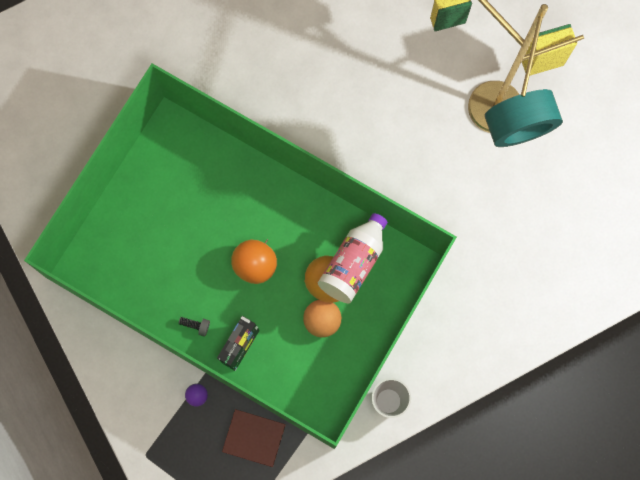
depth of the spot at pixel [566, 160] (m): 2.23
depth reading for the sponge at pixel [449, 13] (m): 1.94
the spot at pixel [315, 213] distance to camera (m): 2.20
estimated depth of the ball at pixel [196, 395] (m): 2.09
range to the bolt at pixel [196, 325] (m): 2.14
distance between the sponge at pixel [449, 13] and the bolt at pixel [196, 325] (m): 0.69
